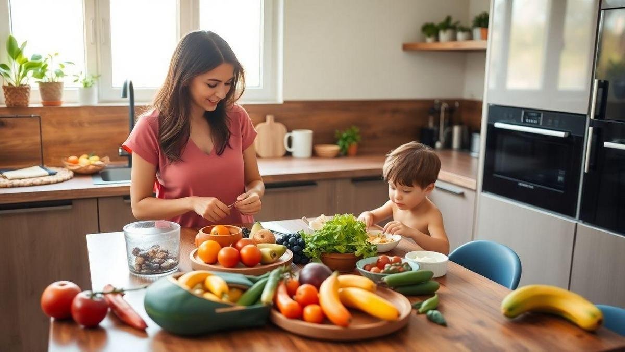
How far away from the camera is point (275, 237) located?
83.1 inches

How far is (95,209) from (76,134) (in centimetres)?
68

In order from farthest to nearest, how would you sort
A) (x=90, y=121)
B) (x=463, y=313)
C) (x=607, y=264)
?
(x=90, y=121), (x=607, y=264), (x=463, y=313)

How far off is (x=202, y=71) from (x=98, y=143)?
1.55 meters

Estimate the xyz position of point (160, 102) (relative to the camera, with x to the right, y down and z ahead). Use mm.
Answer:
(-541, -259, 2217)

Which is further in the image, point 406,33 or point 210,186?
point 406,33

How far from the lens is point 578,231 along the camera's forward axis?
277cm

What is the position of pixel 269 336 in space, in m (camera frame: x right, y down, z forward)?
(-0.10, 0.36, 1.40)

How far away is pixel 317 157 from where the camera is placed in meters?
3.88

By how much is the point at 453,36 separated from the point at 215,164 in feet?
7.50

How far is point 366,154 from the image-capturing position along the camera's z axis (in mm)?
4066

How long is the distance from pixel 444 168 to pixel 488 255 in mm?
1438

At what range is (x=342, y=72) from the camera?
13.0ft

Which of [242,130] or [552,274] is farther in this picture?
[552,274]

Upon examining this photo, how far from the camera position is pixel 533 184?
305 centimetres

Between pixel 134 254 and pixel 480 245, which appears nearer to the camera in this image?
pixel 134 254

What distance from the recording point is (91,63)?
136 inches

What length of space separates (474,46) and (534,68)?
28.2 inches

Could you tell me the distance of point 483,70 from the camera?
13.6 ft

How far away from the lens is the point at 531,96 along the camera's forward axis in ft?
9.84

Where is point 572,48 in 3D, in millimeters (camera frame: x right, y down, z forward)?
(1148, -563, 2752)

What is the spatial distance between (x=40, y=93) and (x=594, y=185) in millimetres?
2781

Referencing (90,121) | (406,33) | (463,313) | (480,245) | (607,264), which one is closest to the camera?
(463,313)
